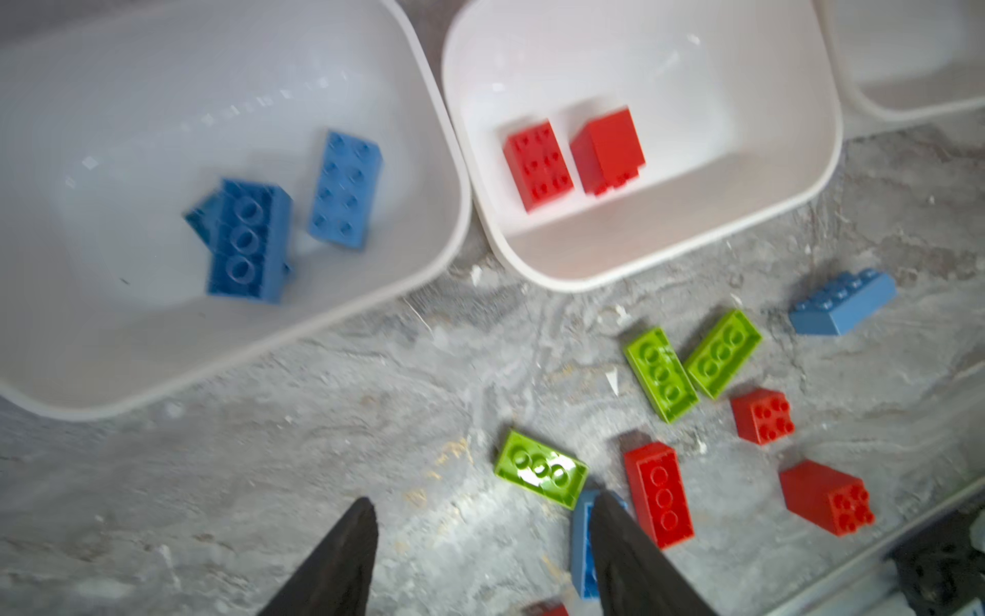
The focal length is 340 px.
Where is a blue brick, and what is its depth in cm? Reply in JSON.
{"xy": [354, 159], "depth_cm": 21.6}
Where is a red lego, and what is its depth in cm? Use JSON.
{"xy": [826, 495], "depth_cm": 25.4}
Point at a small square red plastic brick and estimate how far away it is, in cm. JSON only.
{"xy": [531, 150], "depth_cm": 23.5}
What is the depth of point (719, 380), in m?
0.268
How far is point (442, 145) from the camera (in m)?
0.191
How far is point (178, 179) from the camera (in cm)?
22.0
